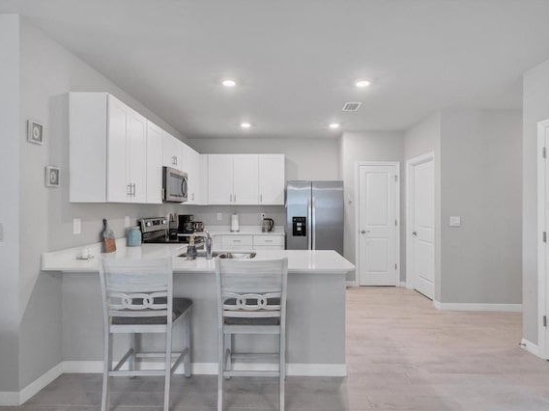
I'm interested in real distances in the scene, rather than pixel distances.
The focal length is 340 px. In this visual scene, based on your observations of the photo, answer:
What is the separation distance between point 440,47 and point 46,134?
2.97 meters

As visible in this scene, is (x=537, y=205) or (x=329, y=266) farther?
(x=537, y=205)

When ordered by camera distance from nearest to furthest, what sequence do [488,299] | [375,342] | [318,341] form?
1. [318,341]
2. [375,342]
3. [488,299]

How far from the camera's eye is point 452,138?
13.9 feet

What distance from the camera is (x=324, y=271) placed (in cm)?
238

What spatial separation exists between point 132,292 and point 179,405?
80 cm

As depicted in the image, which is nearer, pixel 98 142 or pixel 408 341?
pixel 98 142

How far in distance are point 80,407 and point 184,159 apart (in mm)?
3065

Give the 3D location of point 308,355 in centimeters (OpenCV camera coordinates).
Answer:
(26, 114, 257)

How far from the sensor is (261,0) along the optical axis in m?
2.01

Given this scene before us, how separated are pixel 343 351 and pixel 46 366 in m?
2.16

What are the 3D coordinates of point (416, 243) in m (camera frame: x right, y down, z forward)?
(2.15, 0.58, 5.18)

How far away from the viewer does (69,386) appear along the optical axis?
7.83 feet

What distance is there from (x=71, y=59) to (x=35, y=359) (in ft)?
7.38

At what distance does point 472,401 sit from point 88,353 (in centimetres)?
275

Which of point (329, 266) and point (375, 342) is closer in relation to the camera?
point (329, 266)

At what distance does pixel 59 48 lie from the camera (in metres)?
2.55

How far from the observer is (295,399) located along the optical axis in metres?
2.24

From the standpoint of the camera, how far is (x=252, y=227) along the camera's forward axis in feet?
19.5

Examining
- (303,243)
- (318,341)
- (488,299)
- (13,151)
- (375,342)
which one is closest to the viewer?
(13,151)

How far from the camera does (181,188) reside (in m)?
4.24

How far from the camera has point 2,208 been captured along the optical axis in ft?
7.14

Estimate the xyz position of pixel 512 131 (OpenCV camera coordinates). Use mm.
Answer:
(2971, -922, 4252)
